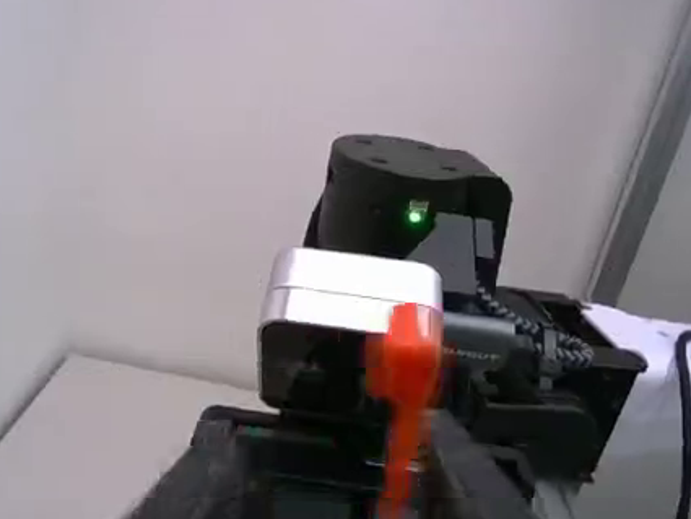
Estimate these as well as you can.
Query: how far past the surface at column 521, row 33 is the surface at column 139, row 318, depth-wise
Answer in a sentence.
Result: The surface at column 139, row 318 is farther from the camera than the surface at column 521, row 33 by 205 mm.
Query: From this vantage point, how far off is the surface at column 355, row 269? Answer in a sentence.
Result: The picture puts the surface at column 355, row 269 at a depth of 147 mm.
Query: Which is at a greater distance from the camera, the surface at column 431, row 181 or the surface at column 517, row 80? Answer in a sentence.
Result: Of the surface at column 431, row 181 and the surface at column 517, row 80, the more distant from the viewpoint is the surface at column 517, row 80.
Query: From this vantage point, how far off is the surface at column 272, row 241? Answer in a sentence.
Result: By my estimate, the surface at column 272, row 241 is 952 mm from the camera.
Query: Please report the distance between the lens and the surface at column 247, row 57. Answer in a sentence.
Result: The surface at column 247, row 57 lies at roughly 842 mm from the camera.
